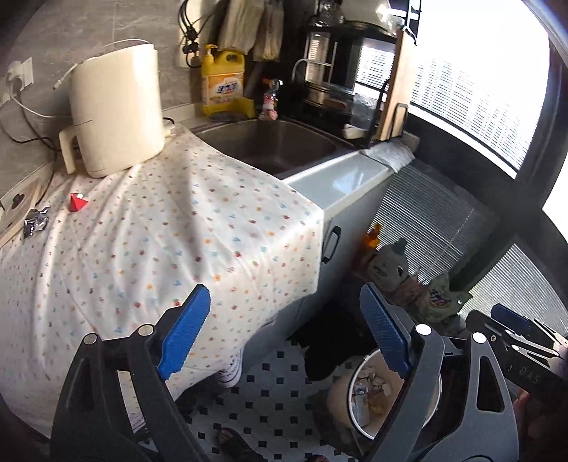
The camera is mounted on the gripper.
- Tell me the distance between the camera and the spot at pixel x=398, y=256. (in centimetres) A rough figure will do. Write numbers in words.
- Seventy-five centimetres.
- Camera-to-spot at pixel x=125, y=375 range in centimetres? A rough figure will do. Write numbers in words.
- Sixteen centimetres.
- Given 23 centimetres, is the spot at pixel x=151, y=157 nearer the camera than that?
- Nope.
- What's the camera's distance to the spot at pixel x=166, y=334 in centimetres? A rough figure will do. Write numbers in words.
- Seven centimetres.
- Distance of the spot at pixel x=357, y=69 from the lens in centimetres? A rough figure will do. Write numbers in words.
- Sixty-three centimetres.
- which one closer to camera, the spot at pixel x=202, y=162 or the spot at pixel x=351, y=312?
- The spot at pixel x=202, y=162.
